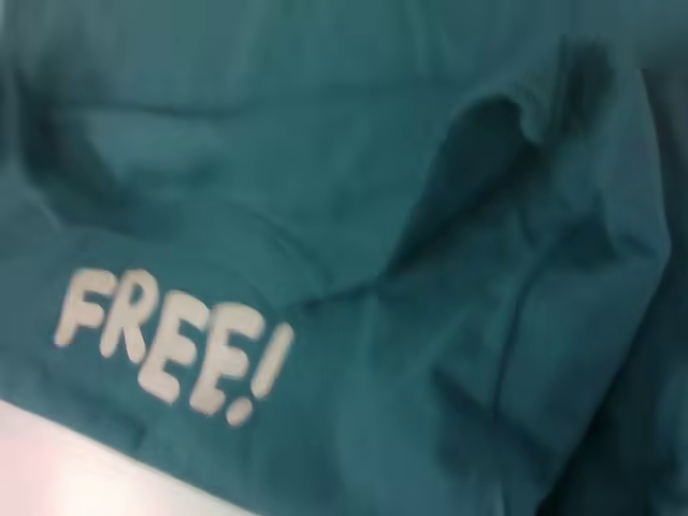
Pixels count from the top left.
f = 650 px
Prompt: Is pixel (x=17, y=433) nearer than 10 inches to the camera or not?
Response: No

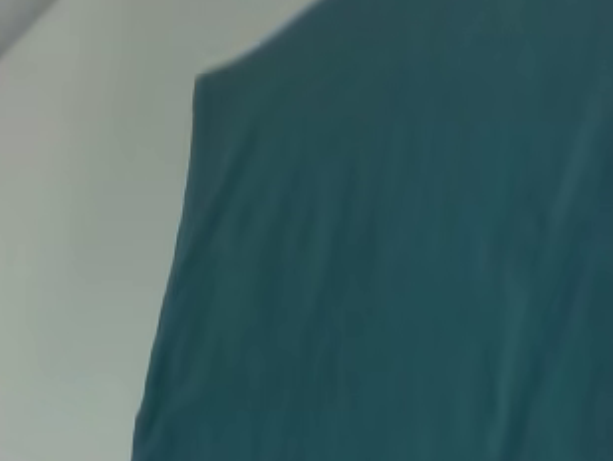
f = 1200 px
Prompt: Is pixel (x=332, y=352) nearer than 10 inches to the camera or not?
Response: No

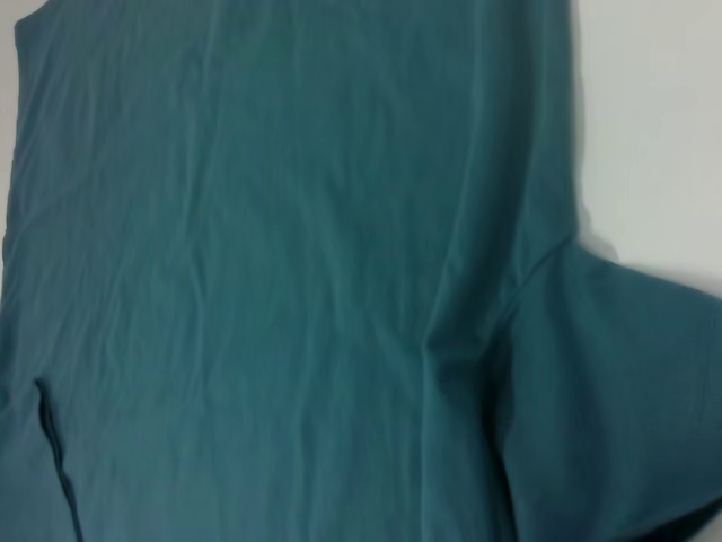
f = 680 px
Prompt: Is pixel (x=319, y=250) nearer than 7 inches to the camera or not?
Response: No

